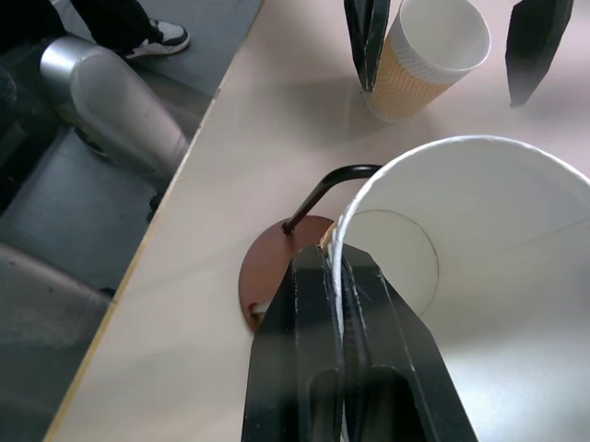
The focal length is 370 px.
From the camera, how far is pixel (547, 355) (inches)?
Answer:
Approximately 4.2in.
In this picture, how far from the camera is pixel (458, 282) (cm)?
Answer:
Maybe 14.8cm.
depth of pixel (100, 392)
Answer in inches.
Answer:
Maybe 9.1in.
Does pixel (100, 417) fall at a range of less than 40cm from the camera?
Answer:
Yes
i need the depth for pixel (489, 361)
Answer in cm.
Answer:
Pixel (489, 361) sits about 12.1cm away.
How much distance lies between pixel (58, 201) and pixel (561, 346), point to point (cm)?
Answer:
Roughly 113.0cm in a straight line.
